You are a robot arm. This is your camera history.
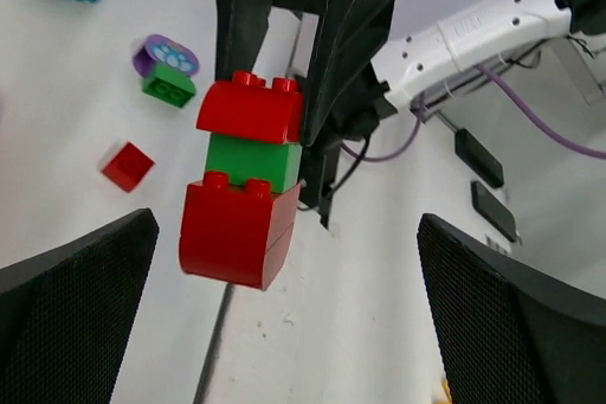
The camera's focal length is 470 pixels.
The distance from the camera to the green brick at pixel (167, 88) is 478 mm.
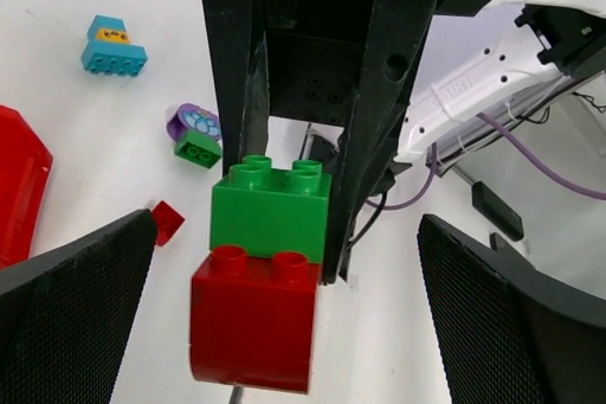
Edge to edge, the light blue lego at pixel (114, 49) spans 62 mm.
